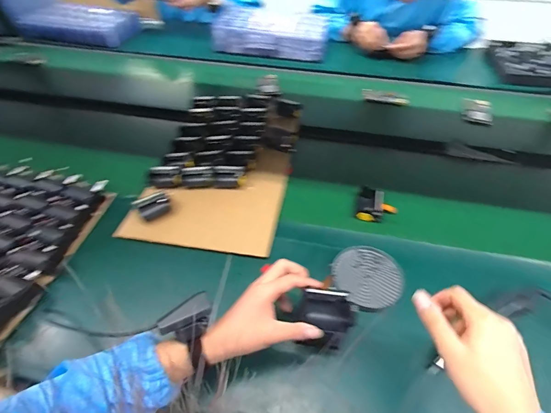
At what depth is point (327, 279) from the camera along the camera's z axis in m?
0.450

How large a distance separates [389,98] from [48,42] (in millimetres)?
1380

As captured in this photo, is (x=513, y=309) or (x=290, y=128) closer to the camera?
(x=513, y=309)

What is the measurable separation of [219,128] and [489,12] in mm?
1057

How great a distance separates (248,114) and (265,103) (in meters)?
0.056

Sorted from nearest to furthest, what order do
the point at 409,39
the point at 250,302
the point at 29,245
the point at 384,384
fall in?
the point at 250,302 → the point at 384,384 → the point at 29,245 → the point at 409,39

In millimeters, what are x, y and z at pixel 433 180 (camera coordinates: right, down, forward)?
(463, -77, 928)

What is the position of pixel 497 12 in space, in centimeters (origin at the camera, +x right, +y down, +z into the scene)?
(77.3, -67.6, 110.2)

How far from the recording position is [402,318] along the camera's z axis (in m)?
0.510

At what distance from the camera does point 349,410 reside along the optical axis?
0.448m

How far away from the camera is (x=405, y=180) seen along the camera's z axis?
95.6cm

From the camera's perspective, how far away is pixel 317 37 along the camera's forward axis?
1.107 m

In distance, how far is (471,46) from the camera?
1.185 meters

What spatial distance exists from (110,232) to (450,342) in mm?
609

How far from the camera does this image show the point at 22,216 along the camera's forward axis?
643 mm

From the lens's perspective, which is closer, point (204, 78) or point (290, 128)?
point (290, 128)

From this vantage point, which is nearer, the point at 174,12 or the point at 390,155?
the point at 390,155

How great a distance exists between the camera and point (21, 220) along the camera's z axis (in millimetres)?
636

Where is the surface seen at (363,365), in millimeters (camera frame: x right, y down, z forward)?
(135, 244, 485)

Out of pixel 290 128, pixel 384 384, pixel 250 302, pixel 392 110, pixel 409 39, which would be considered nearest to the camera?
pixel 250 302

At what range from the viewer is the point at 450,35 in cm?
113.0

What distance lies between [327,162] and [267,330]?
630mm

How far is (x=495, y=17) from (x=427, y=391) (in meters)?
1.269
